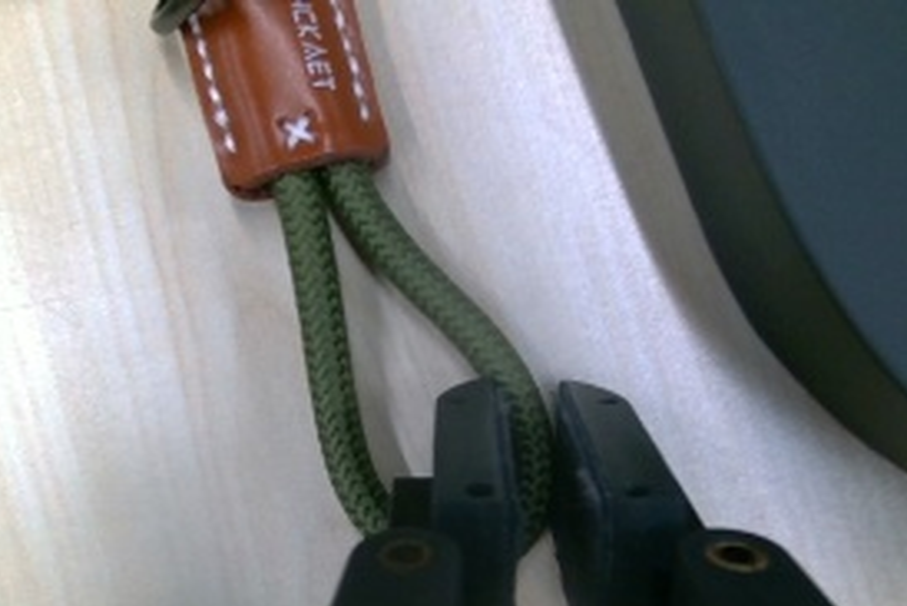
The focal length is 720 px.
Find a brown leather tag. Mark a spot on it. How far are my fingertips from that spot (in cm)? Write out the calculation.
Where the fingertips would meet: at (519, 438), depth ≈ 11.2 cm
Brown leather tag: at (276, 51), depth ≈ 10.2 cm
Forward = object depth - fingertip depth = 10.2 - 11.2 = -1.0 cm
Right of the fingertips ≈ -3.5 cm
Down from the fingertips ≈ -5.6 cm
Straight-line distance = √(forward² + right² + down²) = √((-1.0)² + (-3.5)² + (-5.6)²) = 6.7 cm
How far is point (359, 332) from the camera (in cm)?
11.4
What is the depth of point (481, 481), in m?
0.075
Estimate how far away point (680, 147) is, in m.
0.105
